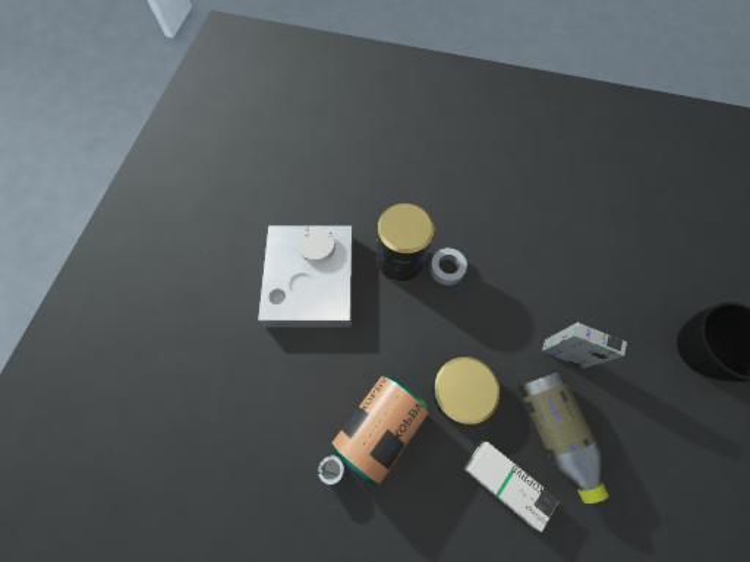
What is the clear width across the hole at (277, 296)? 0.9 inches
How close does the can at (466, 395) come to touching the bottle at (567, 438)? 1.1 inches
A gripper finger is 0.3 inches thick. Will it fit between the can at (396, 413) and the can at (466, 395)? Yes
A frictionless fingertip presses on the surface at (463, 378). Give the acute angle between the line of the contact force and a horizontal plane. 90°
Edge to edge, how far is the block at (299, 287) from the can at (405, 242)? 1.5 inches
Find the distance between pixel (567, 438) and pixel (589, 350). 4.4 inches
